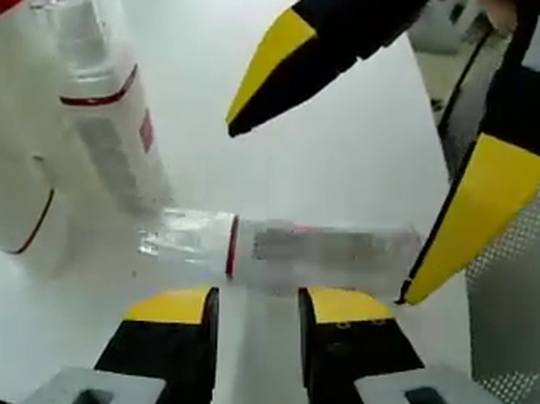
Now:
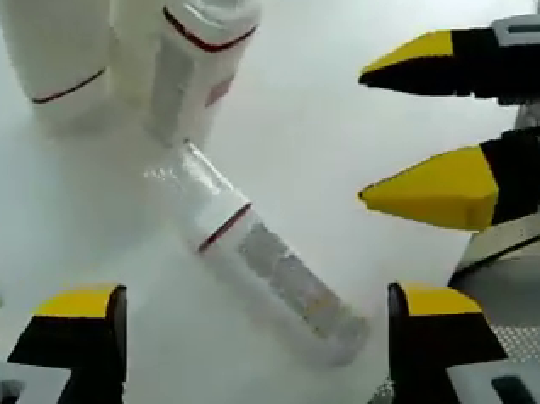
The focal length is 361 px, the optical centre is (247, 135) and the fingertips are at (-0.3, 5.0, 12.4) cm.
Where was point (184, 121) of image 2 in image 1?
[139, 174]
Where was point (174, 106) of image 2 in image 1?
[123, 169]
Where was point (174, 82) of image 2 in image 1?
[109, 149]
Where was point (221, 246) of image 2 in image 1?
[242, 264]
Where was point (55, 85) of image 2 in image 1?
[24, 230]
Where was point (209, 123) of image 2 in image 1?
[159, 162]
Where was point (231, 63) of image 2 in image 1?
[139, 99]
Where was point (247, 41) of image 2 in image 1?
[138, 77]
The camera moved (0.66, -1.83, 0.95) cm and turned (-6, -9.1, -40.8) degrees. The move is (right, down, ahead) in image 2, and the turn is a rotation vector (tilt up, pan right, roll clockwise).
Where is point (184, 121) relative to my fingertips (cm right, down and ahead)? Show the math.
In image 1: (139, 174)
Lens distortion: small
With the camera's turn undone = (139, 174) rotated by (6, 9.1, 40.8) degrees = (208, 80)
Shift in y = 80 - 121 = -41 px
Pixels from centre = 80 - 135 = -55 px
Depth = (focal length * move down - pixels from centre * move ahead) / shift = (361 * (-1.83) - (-55) * 0.95) / (-41) = (-660.63 - (-52.25)) / (-41) = -608.38 / (-41) = 14.8 cm
Right of the camera = (x - centre x) * depth / focal length = (184 - 247) * 14.8 / 361 = -2.6 cm
Down from the camera = (y - centre y) * depth / focal length = (121 - 135) * 14.8 / 361 = -0.6 cm
Offset = (right, down, depth) - fingertips = (-2.6, -0.6, 14.8) - (-0.3, 5.0, 12.4) = (-2.3, -5.6, 2.4) cm
Is that point where the fingertips would close? no
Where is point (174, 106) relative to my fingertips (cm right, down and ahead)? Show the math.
In image 1: (123, 169)
Lens distortion: small
With the camera's turn undone = (123, 169) rotated by (6, 9.1, 40.8) degrees = (200, 66)
Shift in y = 66 - 106 = -40 px
Pixels from centre = 66 - 135 = -69 px
Depth = (focal length * move down - pixels from centre * move ahead) / shift = (361 * (-1.83) - (-69) * 0.95) / (-40) = (-660.63 - (-65.55)) / (-40) = -595.08 / (-40) = 14.9 cm
Right of the camera = (x - centre x) * depth / focal length = (174 - 247) * 14.9 / 361 = -3.0 cm
Down from the camera = (y - centre y) * depth / focal length = (106 - 135) * 14.9 / 361 = -1.2 cm
Offset = (right, down, depth) - fingertips = (-3.0, -1.2, 14.9) - (-0.3, 5.0, 12.4) = (-2.7, -6.2, 2.5) cm
Is that point where the fingertips would close? no
